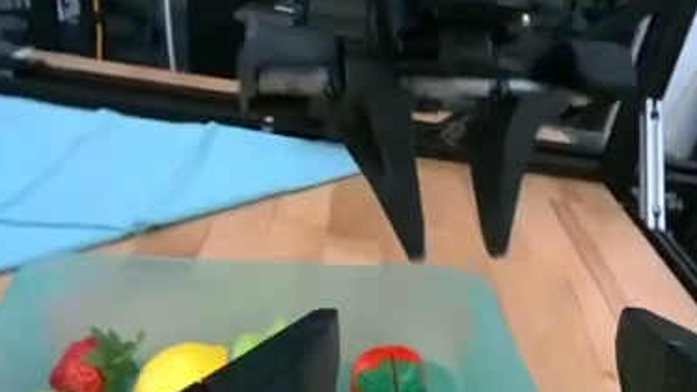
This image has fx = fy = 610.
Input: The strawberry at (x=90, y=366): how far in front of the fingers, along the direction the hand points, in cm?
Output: The axial distance from the jaws to the strawberry at (x=90, y=366) is 16.7 cm.
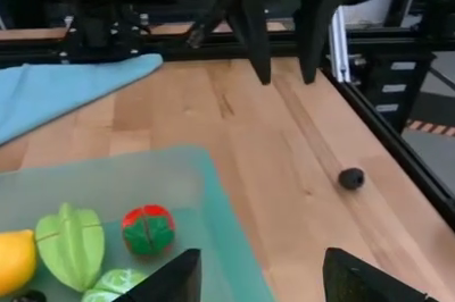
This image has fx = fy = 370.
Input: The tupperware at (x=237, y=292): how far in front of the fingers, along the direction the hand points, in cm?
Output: The axial distance from the jaws to the tupperware at (x=237, y=292) is 15.2 cm.
